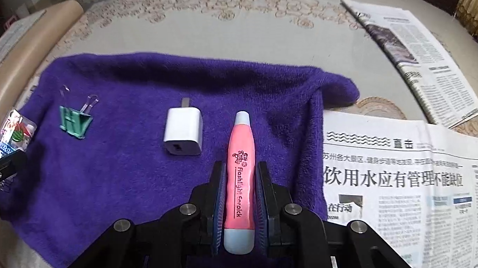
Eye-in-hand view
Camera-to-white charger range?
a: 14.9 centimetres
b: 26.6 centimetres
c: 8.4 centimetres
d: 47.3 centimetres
a: 14.9 centimetres

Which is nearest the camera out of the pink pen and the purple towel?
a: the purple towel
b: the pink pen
b: the pink pen

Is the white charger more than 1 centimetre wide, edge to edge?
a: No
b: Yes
b: Yes

